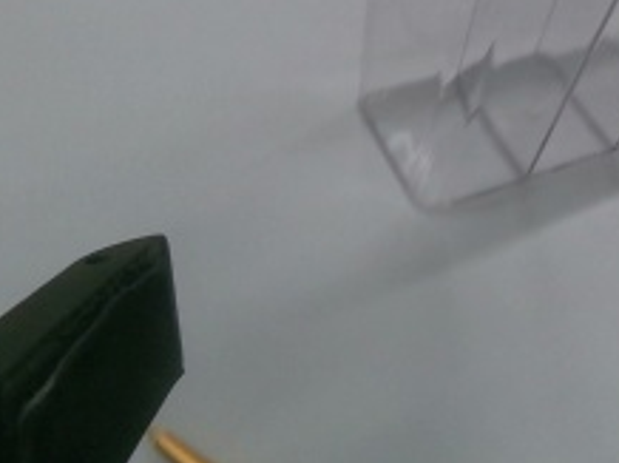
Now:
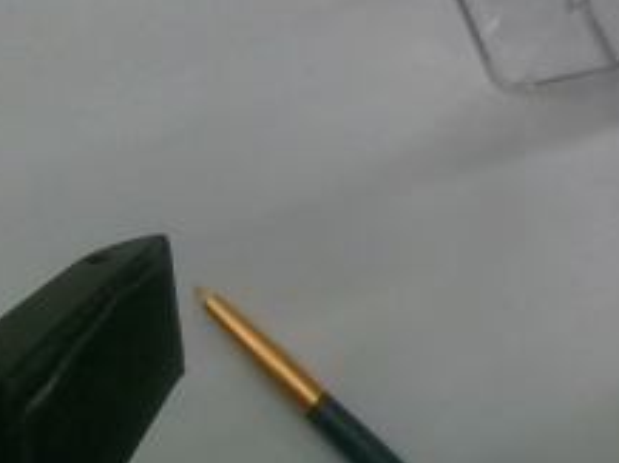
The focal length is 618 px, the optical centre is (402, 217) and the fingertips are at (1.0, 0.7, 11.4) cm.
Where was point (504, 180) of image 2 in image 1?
[434, 291]
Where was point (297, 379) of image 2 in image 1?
out of view
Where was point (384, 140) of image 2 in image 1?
[320, 269]
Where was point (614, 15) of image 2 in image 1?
[510, 134]
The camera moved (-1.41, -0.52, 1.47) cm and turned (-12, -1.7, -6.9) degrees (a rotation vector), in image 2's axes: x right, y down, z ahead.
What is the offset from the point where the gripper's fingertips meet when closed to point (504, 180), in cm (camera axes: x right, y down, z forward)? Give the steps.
Match in image 1: (434, 291)
Lens distortion: small
Without the rotation = (434, 291) rotated by (12, 1.7, 6.9) degrees = (451, 166)
Disparity in x = 451 - 504 = -53 px
Pixels from centre = 451 - 402 = 49 px
Depth = (focal length · move right - pixels from centre · move ahead) / disparity = (618 · (-1.41) - 49 · 1.47) / (-53) = (-871.38 - 72.03) / (-53) = -943.41 / (-53) = 17.8 cm
Right of the camera = (x - centre x) · depth / focal length = (504 - 402) · 17.8 / 618 = 2.9 cm
Down from the camera = (y - centre y) · depth / focal length = (180 - 217) · 17.8 / 618 = -1.1 cm
From the fingertips = (right, down, depth) - fingertips = (2.9, -1.1, 17.8) - (1.0, 0.7, 11.4) = (1.9, -1.8, 6.4) cm
Is that point where the fingertips would close? no
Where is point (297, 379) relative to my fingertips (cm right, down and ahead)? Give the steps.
Match in image 1: out of view, so can't triangulate
Depth ≈ 14.4 cm
Right of the camera = (x - centre x) · depth / focal length = (297 - 402) · 14.4 / 618 = -2.4 cm
Down from the camera = (y - centre y) · depth / focal length = (379 - 217) · 14.4 / 618 = 3.8 cm
From the fingertips = (right, down, depth) - fingertips = (-2.4, 3.8, 14.4) - (1.0, 0.7, 11.4) = (-3.4, 3.1, 3.0) cm
Is that point where the fingertips would close? no
